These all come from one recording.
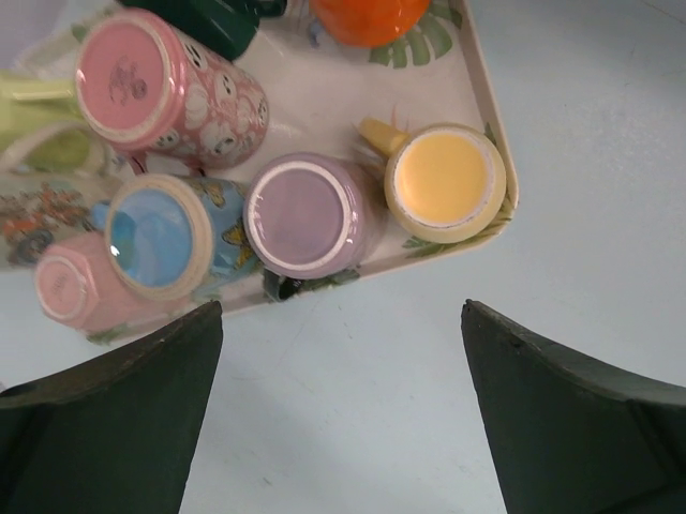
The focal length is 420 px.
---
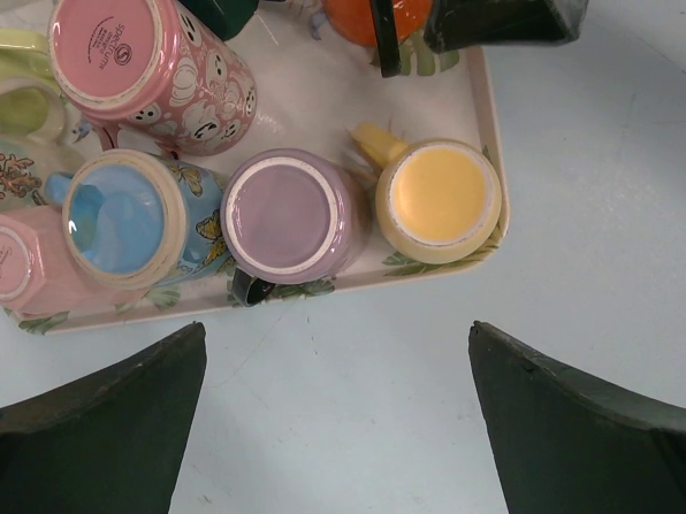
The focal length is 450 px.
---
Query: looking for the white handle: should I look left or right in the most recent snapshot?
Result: left
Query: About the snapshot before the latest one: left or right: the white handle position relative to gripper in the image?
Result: left
